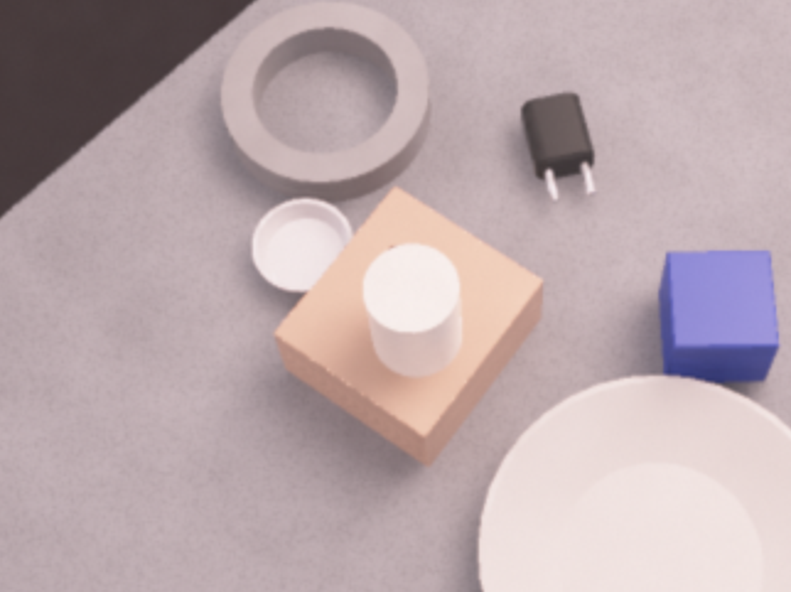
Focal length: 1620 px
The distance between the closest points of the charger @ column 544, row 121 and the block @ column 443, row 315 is 5 cm.
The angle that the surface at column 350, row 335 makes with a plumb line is 90 degrees.
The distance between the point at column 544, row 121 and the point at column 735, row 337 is 16 cm.
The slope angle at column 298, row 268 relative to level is 0 degrees.
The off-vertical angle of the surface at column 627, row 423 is 57 degrees.
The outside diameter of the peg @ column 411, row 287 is 4 cm.
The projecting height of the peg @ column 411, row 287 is 5 cm.
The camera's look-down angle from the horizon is 66 degrees.
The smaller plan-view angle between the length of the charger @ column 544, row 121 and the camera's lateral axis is 79 degrees.
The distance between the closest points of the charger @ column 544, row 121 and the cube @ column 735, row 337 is 6 cm.
